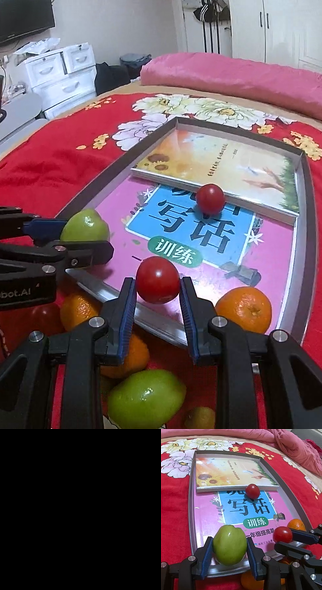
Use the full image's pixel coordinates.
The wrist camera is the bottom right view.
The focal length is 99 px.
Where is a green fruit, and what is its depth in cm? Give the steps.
Position in the image: (230, 545)
Opposite edges: (212, 545), (247, 545)
Span in pixels = 247 - 212 = 35 px
Real span ≈ 3.7 cm
Depth = focal length · real span / span in pixels = 99 · 3.7 / 35 = 10.5 cm
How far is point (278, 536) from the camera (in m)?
0.119
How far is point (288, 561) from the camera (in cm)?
11.9
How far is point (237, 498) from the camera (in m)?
0.191
